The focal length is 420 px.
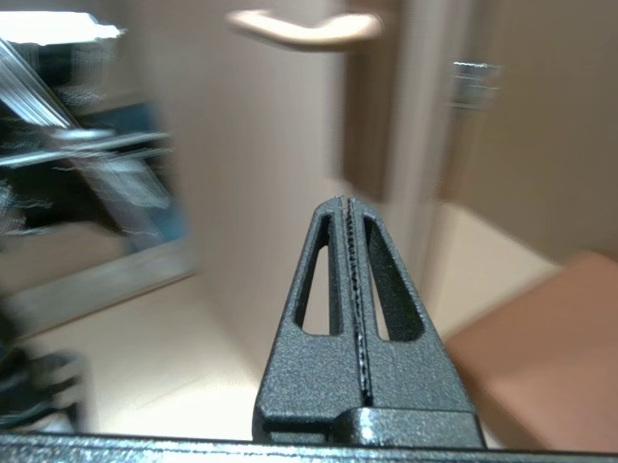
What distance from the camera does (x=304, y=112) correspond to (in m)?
0.479

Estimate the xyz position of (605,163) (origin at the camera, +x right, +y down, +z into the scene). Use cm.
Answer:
(54.1, -12.5, 75.7)

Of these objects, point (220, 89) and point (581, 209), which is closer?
point (220, 89)

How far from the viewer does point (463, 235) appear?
0.956 metres

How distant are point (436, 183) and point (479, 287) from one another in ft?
1.719

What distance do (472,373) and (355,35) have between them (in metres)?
0.517

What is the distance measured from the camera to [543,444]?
0.549 m

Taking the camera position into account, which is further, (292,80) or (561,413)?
(561,413)

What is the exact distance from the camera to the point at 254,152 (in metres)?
0.647

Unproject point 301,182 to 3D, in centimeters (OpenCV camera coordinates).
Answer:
(-1.0, -6.5, 55.2)

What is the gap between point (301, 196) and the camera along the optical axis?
569 millimetres

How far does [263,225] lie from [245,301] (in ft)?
1.193

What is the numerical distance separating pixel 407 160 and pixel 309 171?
179mm

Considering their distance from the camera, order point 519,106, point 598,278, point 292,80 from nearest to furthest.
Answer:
point 292,80
point 598,278
point 519,106

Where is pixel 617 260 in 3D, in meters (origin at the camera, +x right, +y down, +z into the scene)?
(0.590, 0.055, 0.792)

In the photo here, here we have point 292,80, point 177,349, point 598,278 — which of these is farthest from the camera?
point 177,349

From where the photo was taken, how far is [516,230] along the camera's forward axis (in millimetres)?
972

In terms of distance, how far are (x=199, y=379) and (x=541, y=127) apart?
1039 mm

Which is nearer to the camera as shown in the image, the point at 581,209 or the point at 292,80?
the point at 292,80

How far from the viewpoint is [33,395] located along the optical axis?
575 mm

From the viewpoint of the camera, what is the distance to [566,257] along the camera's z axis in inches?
35.43

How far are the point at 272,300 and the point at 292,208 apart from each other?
0.311 meters

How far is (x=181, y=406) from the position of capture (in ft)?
3.586
